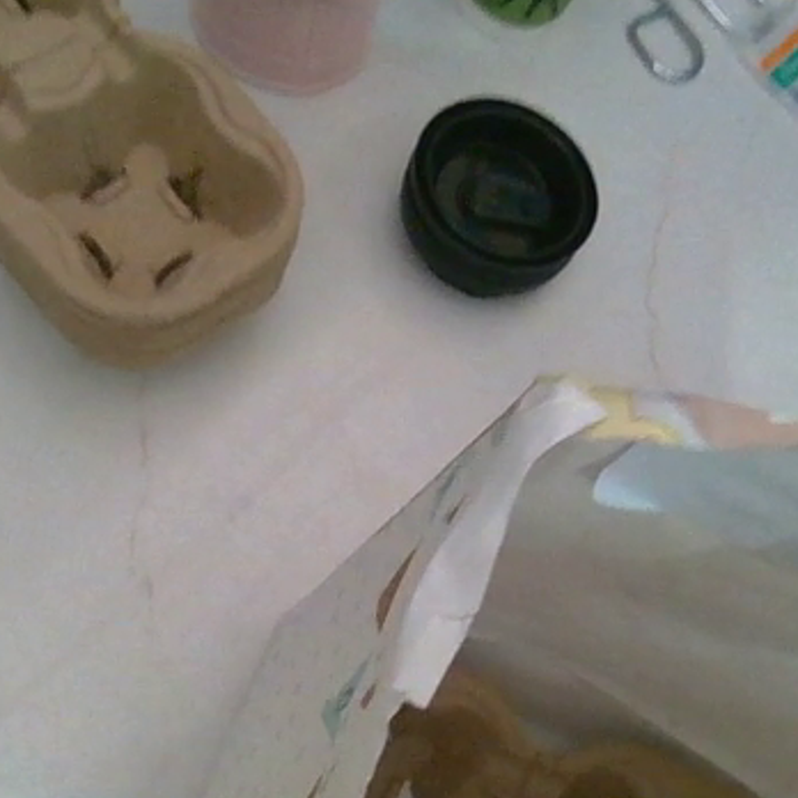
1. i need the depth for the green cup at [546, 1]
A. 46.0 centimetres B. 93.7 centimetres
A
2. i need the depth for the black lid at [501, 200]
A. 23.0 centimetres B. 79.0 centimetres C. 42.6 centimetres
C
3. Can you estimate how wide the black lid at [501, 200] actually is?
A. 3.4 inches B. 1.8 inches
A
